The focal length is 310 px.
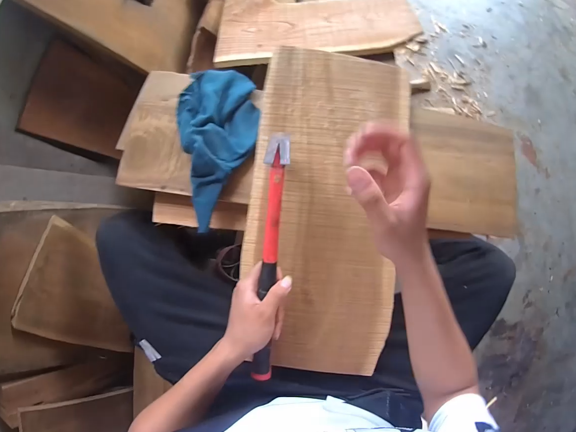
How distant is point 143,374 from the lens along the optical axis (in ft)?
2.405

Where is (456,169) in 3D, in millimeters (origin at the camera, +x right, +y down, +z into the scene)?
(280, -73, 448)

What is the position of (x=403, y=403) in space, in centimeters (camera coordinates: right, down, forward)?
(17.9, 29.8, 39.1)

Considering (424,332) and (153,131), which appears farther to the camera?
(153,131)

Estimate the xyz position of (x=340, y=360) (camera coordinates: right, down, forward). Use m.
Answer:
(0.078, 0.220, 0.421)

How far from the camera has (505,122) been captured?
94.1cm

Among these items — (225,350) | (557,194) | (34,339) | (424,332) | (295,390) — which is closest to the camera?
(424,332)

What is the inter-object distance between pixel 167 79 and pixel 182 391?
0.539m

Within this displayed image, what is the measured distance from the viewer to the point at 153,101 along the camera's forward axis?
0.519 meters

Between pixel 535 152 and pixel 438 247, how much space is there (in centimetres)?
81.4

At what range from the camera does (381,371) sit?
423 mm

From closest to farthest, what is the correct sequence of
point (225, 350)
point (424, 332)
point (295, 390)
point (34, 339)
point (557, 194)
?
point (424, 332) → point (225, 350) → point (295, 390) → point (34, 339) → point (557, 194)

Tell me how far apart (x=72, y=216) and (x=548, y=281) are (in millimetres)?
1515

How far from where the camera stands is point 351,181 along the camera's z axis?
9.57 inches

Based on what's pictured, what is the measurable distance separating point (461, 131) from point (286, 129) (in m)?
0.306

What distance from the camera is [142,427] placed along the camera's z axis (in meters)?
0.308

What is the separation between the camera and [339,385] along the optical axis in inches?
16.32

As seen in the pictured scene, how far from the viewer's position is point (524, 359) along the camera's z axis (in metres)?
0.799

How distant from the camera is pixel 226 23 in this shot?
68.8 cm

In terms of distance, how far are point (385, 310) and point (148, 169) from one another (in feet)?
1.489

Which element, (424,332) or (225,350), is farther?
(225,350)

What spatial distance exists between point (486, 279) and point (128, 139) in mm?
723
